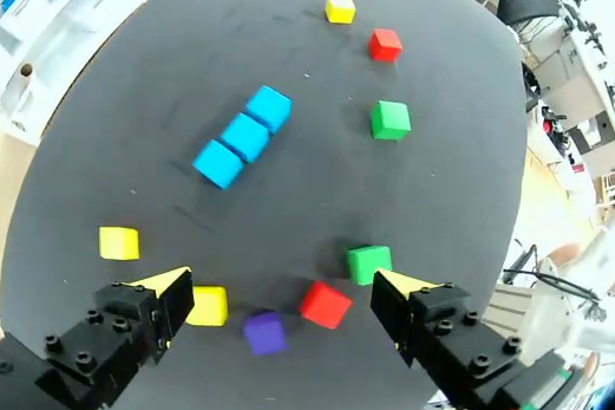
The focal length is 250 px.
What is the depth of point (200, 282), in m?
0.22
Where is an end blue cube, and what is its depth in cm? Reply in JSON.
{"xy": [216, 163], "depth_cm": 21.4}
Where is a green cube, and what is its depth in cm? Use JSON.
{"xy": [392, 123], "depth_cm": 22.2}
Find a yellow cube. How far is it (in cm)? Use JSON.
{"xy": [119, 241], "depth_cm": 19.8}
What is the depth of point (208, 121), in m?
0.25
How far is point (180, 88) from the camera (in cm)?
26.3
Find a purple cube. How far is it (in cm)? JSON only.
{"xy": [263, 330], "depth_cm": 18.3}
